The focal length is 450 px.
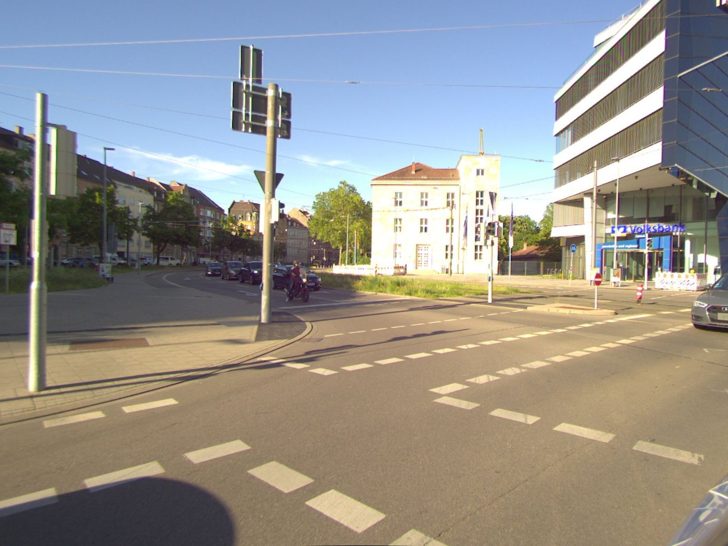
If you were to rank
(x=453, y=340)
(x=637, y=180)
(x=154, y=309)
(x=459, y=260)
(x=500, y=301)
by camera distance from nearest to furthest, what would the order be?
1. (x=453, y=340)
2. (x=154, y=309)
3. (x=500, y=301)
4. (x=637, y=180)
5. (x=459, y=260)

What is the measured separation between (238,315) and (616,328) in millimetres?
10140

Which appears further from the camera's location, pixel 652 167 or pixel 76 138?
pixel 652 167

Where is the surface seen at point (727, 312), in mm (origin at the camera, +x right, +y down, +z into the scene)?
(8277, 872, 10372)

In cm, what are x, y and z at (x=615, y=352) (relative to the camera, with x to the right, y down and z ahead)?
(438, 133, 792)

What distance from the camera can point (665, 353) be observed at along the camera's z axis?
782 cm

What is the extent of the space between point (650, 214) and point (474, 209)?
22.4 meters

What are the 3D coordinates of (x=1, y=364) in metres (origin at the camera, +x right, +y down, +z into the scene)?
(-5.32, 1.29, 6.60)

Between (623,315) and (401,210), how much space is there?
50.3m

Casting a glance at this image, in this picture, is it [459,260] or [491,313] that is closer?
[491,313]

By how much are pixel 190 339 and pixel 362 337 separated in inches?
142

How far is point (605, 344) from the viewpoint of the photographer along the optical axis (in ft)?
28.5

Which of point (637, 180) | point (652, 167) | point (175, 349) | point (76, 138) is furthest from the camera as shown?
point (637, 180)

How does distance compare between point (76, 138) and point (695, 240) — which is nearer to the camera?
point (76, 138)

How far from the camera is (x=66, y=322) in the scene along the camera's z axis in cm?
1061

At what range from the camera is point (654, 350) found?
815 centimetres

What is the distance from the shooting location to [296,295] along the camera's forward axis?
1950 cm

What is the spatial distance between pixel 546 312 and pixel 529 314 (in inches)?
31.4

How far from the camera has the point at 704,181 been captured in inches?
1213

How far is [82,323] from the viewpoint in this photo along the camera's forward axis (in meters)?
10.6

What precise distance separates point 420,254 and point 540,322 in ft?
167

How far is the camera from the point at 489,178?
197ft

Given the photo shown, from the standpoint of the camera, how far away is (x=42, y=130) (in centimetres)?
545
